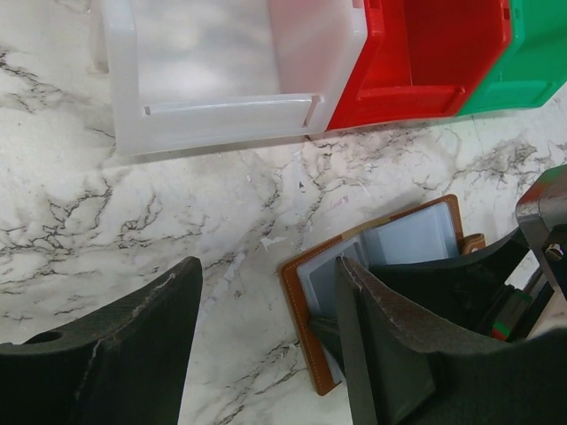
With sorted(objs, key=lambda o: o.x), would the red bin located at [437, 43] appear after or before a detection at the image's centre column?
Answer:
after
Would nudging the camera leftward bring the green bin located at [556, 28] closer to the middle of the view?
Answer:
no
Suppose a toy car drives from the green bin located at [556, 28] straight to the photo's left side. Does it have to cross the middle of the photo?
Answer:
yes
